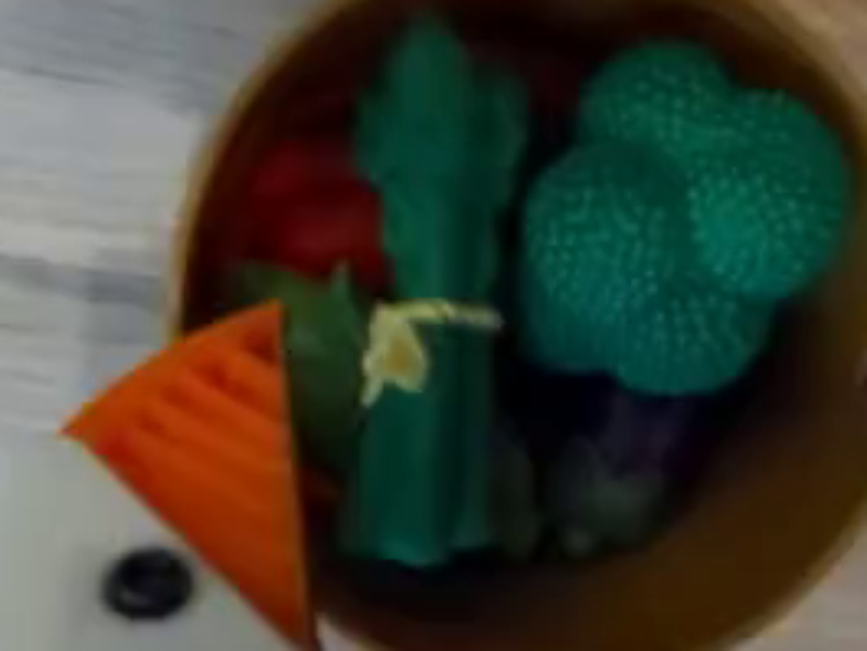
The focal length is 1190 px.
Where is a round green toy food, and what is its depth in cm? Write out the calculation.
Location: (685, 217)
Opposite edges: (596, 370), (757, 93)
Size in pixels = √((757 − 596)² + (370 − 93)²) = 320 px
True size ≈ 5.8 cm
Distance = focal length × true size / size in pixels = 1190 × 5.8 / 320 = 21.6 cm
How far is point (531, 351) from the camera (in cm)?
23.7
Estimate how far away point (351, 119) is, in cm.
24.8
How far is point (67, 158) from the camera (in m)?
0.301
